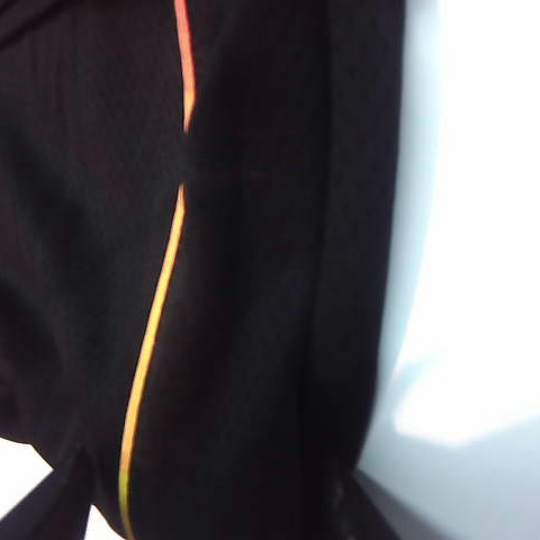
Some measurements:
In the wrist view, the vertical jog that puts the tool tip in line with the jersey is 1.4 inches up.
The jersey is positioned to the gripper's left.
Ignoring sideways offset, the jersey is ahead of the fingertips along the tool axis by 1.9 inches.
